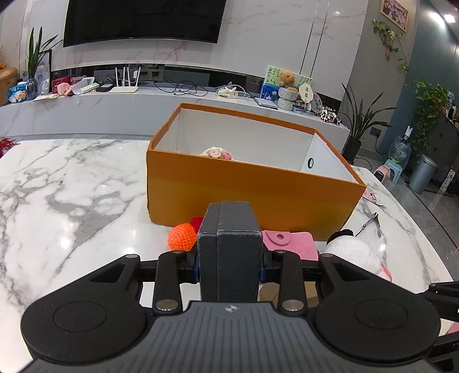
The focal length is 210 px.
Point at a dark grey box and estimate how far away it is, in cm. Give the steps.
Position in the image: (229, 247)
Edge pixels: (196, 251), (262, 252)
Apparent size = √((262 - 196)² + (252 - 251)²) = 66 px
True size ≈ 3.1 cm
Depth = focal length × true size / apparent size = 210 × 3.1 / 66 = 9.9 cm
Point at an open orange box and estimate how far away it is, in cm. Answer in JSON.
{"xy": [252, 192], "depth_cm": 25.7}
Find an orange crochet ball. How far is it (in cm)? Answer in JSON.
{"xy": [181, 237], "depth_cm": 23.6}
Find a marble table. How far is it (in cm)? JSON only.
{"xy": [72, 201], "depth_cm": 28.4}
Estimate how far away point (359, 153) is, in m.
2.003
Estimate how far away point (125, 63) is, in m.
1.266
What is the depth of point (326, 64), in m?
1.427
